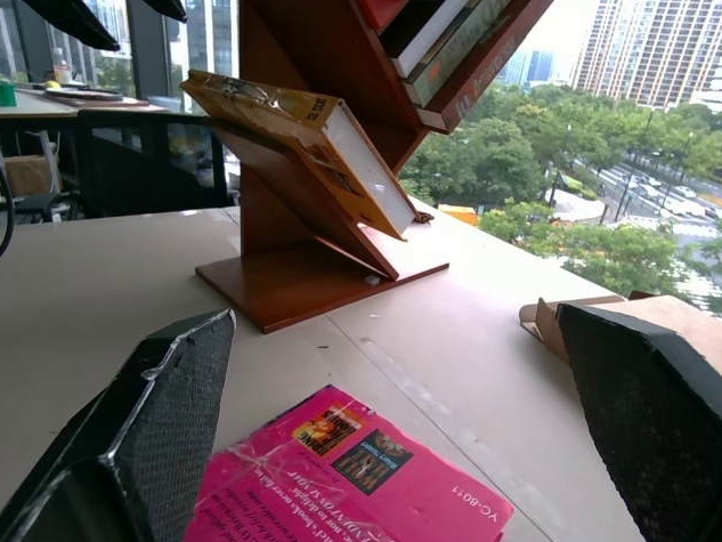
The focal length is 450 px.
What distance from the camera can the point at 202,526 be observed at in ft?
0.767

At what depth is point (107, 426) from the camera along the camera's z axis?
0.200ft

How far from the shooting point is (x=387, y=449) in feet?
0.952

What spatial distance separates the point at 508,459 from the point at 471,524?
84 mm

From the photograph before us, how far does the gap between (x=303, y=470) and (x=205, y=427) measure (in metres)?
0.209

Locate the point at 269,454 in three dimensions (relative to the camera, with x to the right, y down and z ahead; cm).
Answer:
(-5.7, 11.5, 28.0)

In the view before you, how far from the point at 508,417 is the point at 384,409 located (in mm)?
97

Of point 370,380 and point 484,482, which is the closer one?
point 484,482

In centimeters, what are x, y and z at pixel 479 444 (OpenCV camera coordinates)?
(8.6, 12.6, 32.8)

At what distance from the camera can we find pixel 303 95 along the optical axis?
32.9cm

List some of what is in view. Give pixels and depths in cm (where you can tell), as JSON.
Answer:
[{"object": "book", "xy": [301, 122], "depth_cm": 32.7}, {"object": "bookshelf", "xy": [301, 284]}]

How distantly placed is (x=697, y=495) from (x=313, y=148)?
1.097 ft

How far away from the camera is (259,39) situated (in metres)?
0.488

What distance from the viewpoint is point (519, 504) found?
0.924 ft

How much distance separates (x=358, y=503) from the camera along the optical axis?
0.823 feet

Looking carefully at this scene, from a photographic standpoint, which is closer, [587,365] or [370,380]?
[587,365]

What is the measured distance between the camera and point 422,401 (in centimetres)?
36.9
